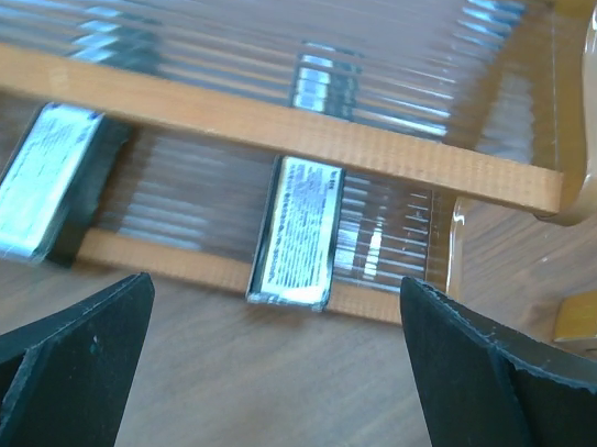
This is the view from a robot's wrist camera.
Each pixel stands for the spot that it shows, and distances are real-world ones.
Question: how far is it the point at (551, 41) to the point at (268, 168)
Answer: It's about 21.0 centimeters.

Question: how far is it the point at (459, 446) to the point at (103, 233)
Answer: It's about 26.8 centimeters.

Question: how far is it the point at (183, 331) to the point at (109, 393)
Answer: It's about 19.6 centimeters.

Question: does the point at (183, 331) sit closer to the lens than the point at (109, 393) does
Answer: no

Question: Camera-wise, the point at (268, 168) or the point at (551, 41), which is closer?
Answer: That would be the point at (551, 41).

Question: distance from camera to the point at (56, 442)?
Answer: It's 9.0 centimeters away.

Question: What's the camera depth reading for the point at (103, 233)?
Answer: Estimated at 29.7 centimeters.

